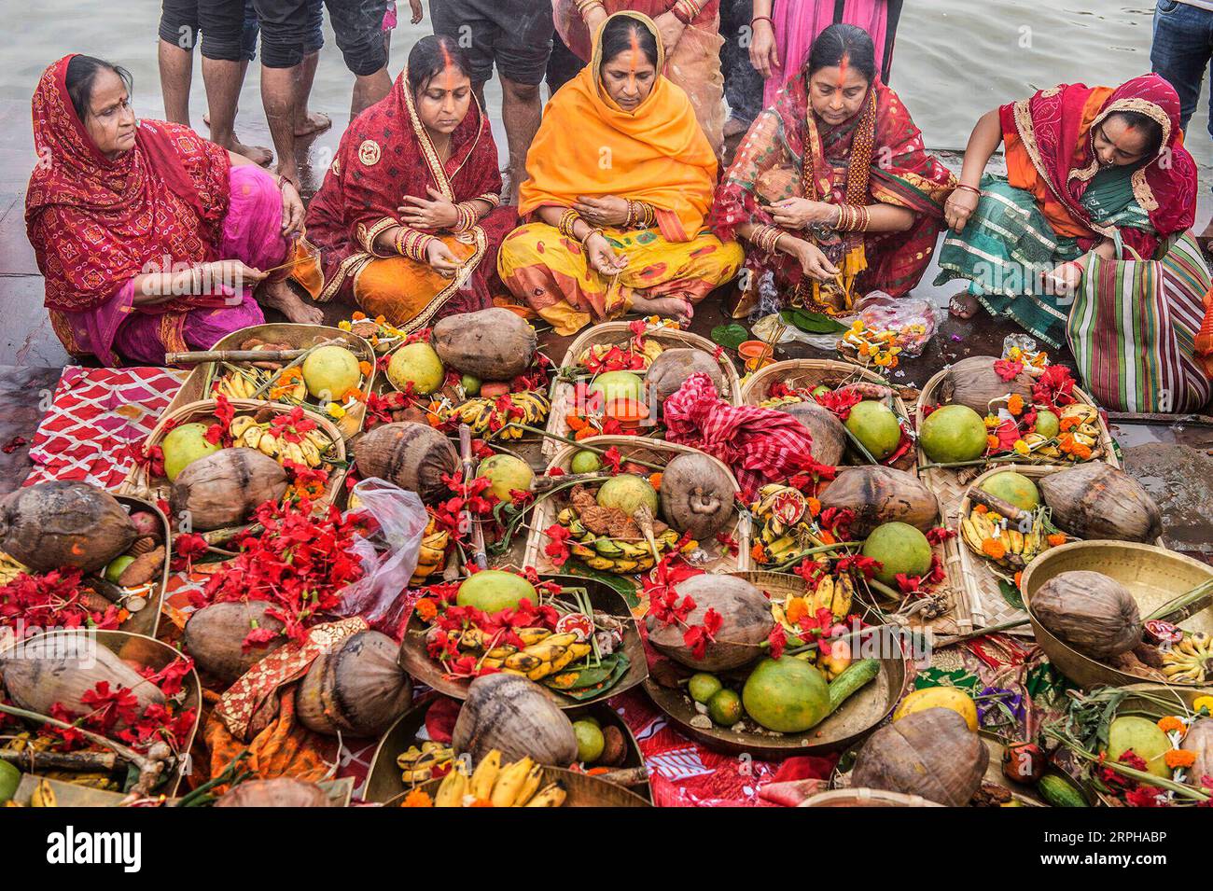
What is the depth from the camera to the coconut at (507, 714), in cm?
252.0
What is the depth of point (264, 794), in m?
2.23
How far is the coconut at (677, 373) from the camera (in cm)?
407.8
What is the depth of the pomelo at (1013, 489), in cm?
373.2
